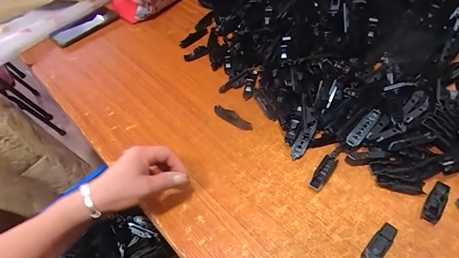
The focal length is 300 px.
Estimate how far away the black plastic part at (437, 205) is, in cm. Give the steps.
Opposite edges: (445, 184), (427, 221)
True span ≈ 5.8 cm
Span in the image = √((445 − 427)² + (221 − 184)²) = 41 px
Depth = focal length × true span / span in the image = 300 × 5.8 / 41 = 42.4 cm
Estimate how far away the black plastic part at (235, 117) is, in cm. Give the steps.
Opposite edges: (214, 107), (252, 129)
True span ≈ 8.1 cm
Span in the image = √((252 − 214)² + (129 − 107)²) = 44 px
Depth = focal length × true span / span in the image = 300 × 8.1 / 44 = 55.2 cm
